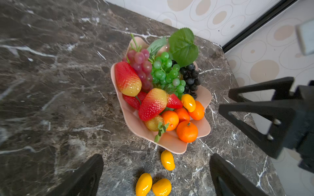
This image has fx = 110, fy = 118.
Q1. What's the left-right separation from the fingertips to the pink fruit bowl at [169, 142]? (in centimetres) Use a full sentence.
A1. Relative to the jaws, the side-to-side position of the pink fruit bowl at [169, 142] is 2.9 cm right.

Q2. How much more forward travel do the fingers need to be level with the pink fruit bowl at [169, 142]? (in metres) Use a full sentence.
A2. Along the tool axis, the pink fruit bowl at [169, 142] sits beyond the tool tip by 0.090 m.

